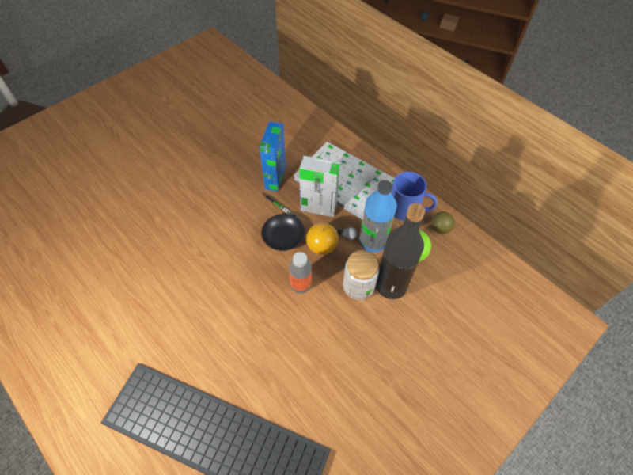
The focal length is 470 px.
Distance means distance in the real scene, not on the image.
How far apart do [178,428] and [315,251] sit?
18.61 inches

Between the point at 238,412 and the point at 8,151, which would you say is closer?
the point at 238,412

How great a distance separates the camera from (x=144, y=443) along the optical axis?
0.891m

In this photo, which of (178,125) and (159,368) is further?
(178,125)

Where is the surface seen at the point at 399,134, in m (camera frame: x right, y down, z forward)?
(0.297, -0.370, 1.671)

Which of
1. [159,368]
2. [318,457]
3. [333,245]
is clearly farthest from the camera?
[333,245]

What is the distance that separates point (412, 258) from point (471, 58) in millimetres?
1792

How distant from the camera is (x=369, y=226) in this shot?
3.467ft

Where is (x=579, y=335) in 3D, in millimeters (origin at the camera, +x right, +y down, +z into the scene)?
(585, 217, 1035)

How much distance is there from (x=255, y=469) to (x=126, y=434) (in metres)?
0.260

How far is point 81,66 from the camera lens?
8.294 ft

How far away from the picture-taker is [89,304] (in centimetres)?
105.8

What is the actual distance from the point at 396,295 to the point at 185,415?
50.9 centimetres

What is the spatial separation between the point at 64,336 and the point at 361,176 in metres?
0.804

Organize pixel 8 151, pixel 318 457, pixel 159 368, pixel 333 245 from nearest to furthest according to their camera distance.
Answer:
pixel 318 457 → pixel 159 368 → pixel 333 245 → pixel 8 151

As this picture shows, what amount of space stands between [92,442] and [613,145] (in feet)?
8.135

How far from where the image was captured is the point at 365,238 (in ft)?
3.631

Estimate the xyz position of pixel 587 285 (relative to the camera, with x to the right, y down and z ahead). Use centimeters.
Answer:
(82.8, 14.6, 142.3)

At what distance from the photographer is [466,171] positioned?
1.526m

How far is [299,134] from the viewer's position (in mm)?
1351

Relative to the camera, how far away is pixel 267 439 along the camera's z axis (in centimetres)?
89.5

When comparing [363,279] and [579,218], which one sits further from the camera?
[579,218]

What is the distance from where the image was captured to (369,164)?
50.92 inches
